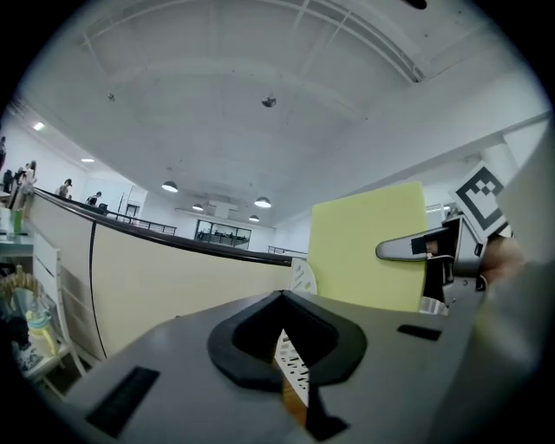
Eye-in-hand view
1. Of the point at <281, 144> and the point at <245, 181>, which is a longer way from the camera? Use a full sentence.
Of the point at <281, 144> and the point at <245, 181>, the one farther from the camera is the point at <245, 181>.
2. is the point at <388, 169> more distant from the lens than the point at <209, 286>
yes
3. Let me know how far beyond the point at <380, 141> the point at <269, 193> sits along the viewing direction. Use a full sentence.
Behind the point at <380, 141>, at a greater camera distance, sits the point at <269, 193>, by 3.54 m.
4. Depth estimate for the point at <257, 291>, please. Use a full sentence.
From the viewpoint of this photo, the point at <257, 291> is 0.43 m away.
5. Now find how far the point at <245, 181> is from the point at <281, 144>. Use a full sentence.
A straight line from the point at <281, 144> to the point at <245, 181> would be 2.03 m long.
